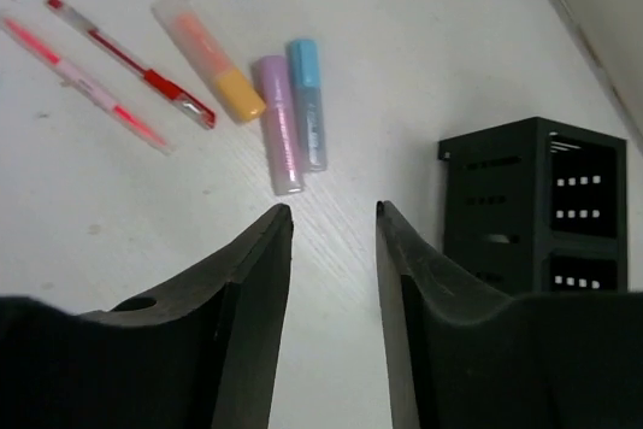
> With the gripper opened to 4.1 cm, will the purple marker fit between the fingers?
Yes.
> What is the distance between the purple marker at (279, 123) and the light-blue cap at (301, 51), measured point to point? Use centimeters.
6.6
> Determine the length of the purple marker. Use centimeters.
11.7
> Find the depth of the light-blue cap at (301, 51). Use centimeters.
41.2
